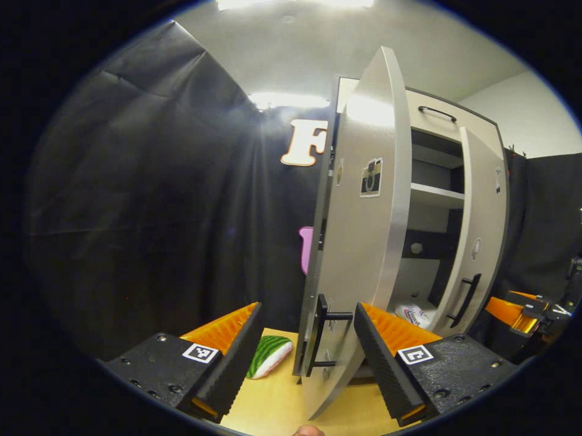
Input: How far is the small green-striped watermelon-slice toy at pixel (267, 356) from me, looking through this camera? I need it in metres. Round it.
Output: 0.56 metres
Input: Tell me how far it is between the white shoe at pixel (414, 315) and the small green-striped watermelon-slice toy at pixel (267, 356). I need it in metres. Round it.
Output: 0.57 metres
Input: Point (165, 212) to point (235, 341), how far? I need it in metres. Round it.
Output: 0.52 metres
Input: How do point (368, 321) and the white shoe at pixel (414, 315) compare, which is closer to the camera?
Output: Point (368, 321)
